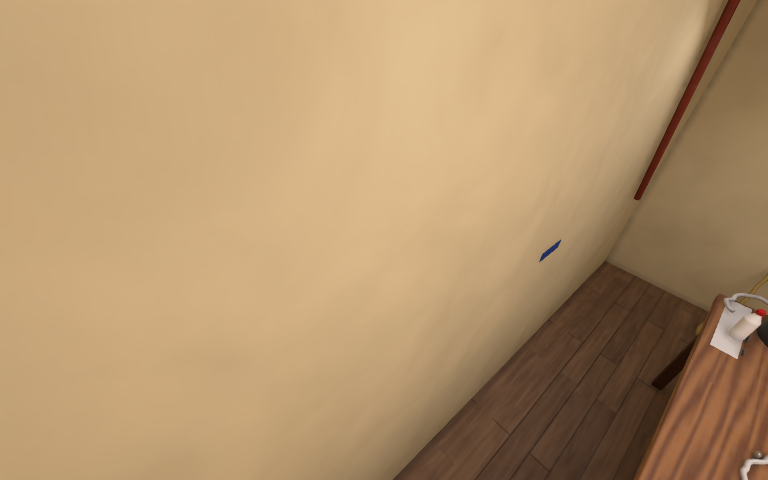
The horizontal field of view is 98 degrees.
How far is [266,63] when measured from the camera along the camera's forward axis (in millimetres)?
358

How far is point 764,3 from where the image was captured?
2008 millimetres

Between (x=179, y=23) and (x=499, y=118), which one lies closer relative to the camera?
(x=179, y=23)

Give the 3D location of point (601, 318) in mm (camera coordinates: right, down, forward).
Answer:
(1749, 631, 2674)

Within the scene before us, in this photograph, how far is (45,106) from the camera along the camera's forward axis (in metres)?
0.27

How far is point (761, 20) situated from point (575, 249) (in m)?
1.82

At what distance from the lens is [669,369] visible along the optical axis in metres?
2.10

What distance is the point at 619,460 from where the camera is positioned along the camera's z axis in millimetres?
1849

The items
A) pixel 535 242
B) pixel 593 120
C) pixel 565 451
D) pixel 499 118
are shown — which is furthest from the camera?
pixel 565 451

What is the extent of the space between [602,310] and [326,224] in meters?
2.98

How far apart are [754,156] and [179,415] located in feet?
11.31

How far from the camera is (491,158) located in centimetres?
78.4

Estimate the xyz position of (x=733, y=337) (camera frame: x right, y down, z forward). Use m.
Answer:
(1.660, 0.463, 1.579)

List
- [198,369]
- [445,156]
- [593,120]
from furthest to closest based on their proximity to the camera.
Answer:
[593,120] → [445,156] → [198,369]

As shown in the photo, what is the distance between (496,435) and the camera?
1.92 meters

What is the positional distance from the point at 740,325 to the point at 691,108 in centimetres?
161.5

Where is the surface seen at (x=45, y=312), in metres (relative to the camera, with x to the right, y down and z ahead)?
(-0.339, 0.073, 0.333)

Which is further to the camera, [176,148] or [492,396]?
[492,396]

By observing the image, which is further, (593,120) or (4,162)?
(593,120)

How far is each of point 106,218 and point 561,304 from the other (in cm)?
302.8

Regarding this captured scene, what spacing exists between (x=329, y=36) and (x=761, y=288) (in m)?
3.62

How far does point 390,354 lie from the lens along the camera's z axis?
94.3 cm

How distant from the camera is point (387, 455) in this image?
1.44 metres
